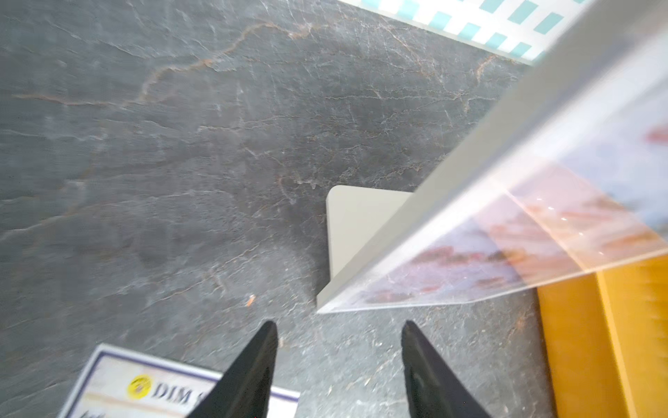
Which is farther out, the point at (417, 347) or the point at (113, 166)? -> The point at (113, 166)
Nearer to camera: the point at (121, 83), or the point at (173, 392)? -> The point at (173, 392)
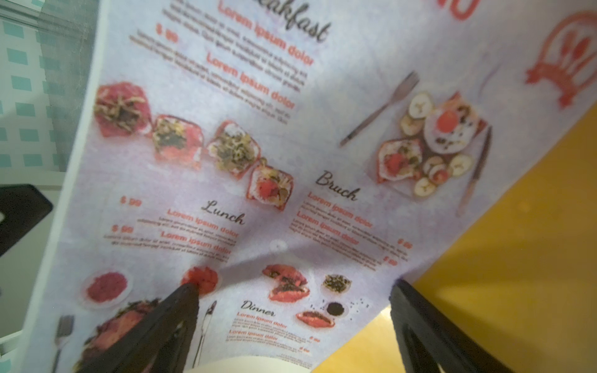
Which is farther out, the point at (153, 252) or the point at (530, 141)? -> The point at (153, 252)
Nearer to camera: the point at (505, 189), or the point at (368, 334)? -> The point at (505, 189)
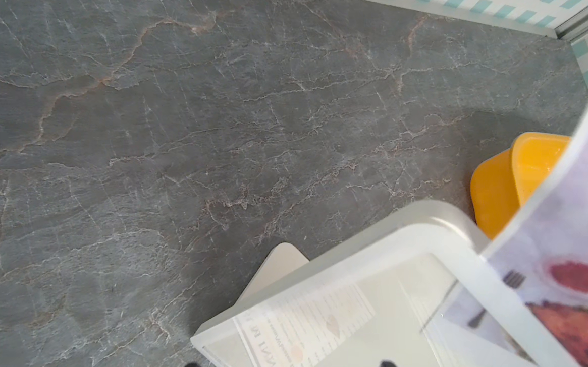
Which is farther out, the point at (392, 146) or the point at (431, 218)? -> The point at (392, 146)
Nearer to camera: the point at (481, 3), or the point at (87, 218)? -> The point at (87, 218)
